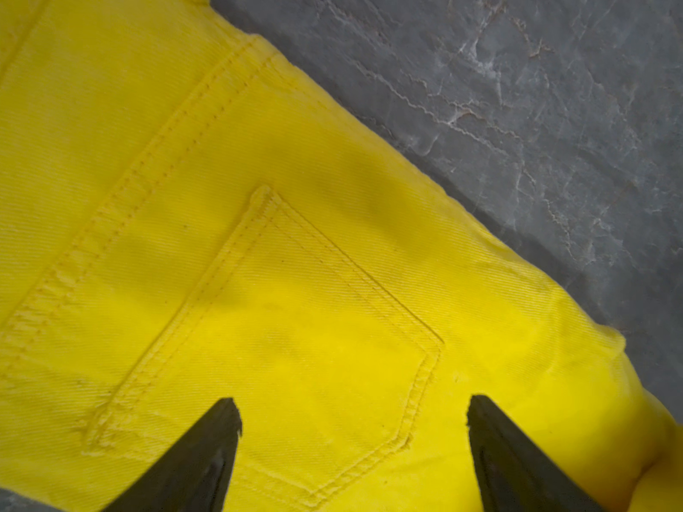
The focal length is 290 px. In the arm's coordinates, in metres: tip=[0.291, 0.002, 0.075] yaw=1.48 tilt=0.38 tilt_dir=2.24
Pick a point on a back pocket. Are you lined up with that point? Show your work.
Back pocket: at (287, 338)
Going straight down, the gripper lands at: (317, 342)
Error right in the picture ≈ -0.013 m
Error up in the picture ≈ 0.003 m
Picture right, in the arm's axes = (cos(yaw), sin(yaw)) = (cos(1.48), sin(1.48)) = (0.091, 0.996)
Picture up, in the arm's axes = (-sin(yaw), cos(yaw)) = (-0.996, 0.091)
Move = error right × picture right + error up × picture up = -0.013 × (0.091, 0.996) + 0.003 × (-0.996, 0.091) = (-0.004, -0.013) m
New position = tip + move = (0.291, 0.002) + (-0.004, -0.013) = (0.287, -0.011) m
Distance to move = √((-0.004)² + (-0.013)²) = 0.014 m
Lined up (within 0.02 m)? 0.014 < 0.02, so yes
